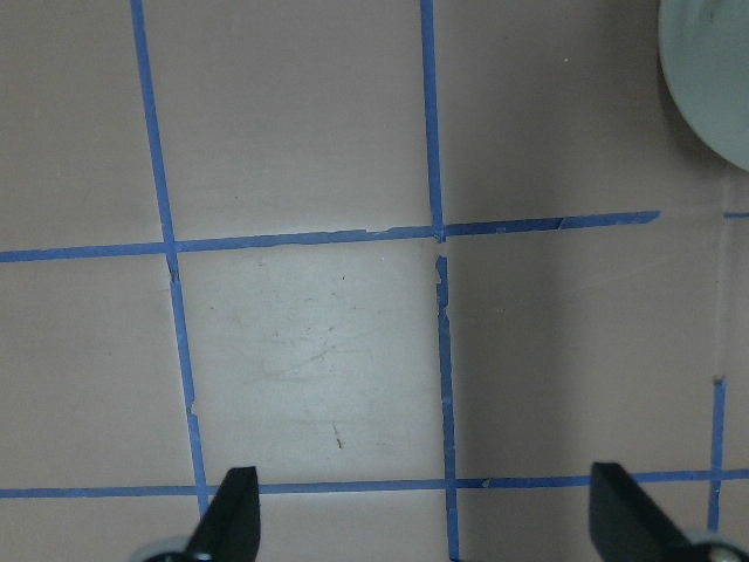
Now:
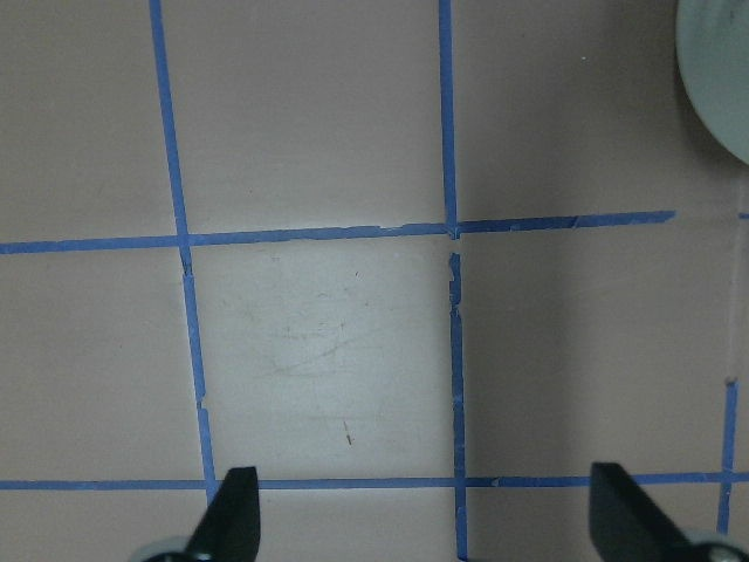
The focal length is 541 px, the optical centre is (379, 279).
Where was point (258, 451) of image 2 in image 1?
[248, 456]
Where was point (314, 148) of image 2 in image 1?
[299, 152]
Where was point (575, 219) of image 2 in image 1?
[560, 220]
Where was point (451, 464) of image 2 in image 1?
[441, 466]
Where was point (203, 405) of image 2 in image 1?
[192, 411]
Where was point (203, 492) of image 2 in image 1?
[194, 497]
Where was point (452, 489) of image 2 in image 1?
[443, 491]
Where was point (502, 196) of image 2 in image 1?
[487, 198]
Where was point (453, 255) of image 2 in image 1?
[440, 258]
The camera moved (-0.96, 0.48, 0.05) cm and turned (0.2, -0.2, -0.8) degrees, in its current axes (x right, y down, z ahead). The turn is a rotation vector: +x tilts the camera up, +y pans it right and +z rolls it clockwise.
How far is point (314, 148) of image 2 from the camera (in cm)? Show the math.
Same point in image 1: (299, 152)
Lens distortion: small
With the camera's turn undone = (299, 152) rotated by (-0.2, 0.2, 0.8) degrees = (303, 153)
Parallax in x = 303 - 314 = -11 px
Pixels from centre = 303 - 379 = -76 px
Depth = (focal length * move right - pixels from centre * move ahead) / parallax = (541 * (-0.96) - (-76) * 0.05) / (-11) = (-519.36 - (-3.8)) / (-11) = -515.56 / (-11) = 46.9 cm
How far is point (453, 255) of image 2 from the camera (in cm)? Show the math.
Same point in image 1: (440, 258)
Lens distortion: small
With the camera's turn undone = (440, 258) rotated by (-0.2, 0.2, 0.8) degrees = (442, 261)
Parallax in x = 442 - 453 = -11 px
Pixels from centre = 442 - 379 = 63 px
Depth = (focal length * move right - pixels from centre * move ahead) / parallax = (541 * (-0.96) - 63 * 0.05) / (-11) = (-519.36 - 3.15) / (-11) = -522.51 / (-11) = 47.5 cm
